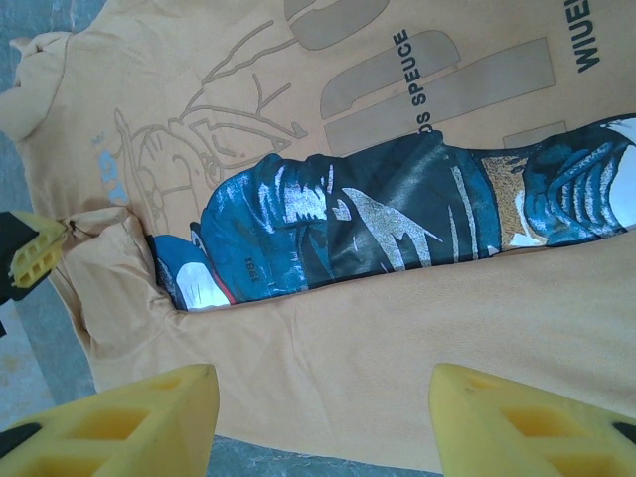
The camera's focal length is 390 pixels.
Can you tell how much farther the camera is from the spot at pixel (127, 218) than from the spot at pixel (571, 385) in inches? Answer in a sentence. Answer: With the spot at pixel (571, 385) set to zero depth, the spot at pixel (127, 218) sits at 6.5 inches.
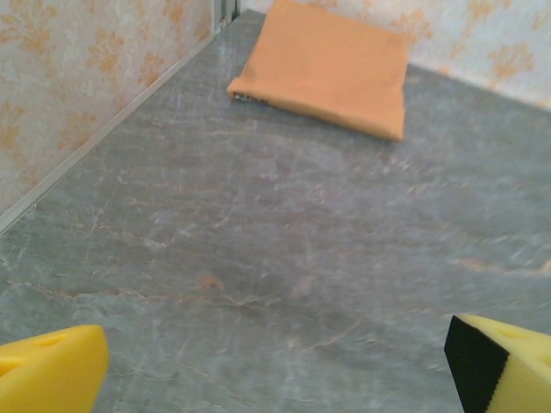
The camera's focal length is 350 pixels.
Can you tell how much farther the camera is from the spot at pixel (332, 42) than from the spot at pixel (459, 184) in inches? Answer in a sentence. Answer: With the spot at pixel (459, 184) set to zero depth, the spot at pixel (332, 42) sits at 2.9 inches.
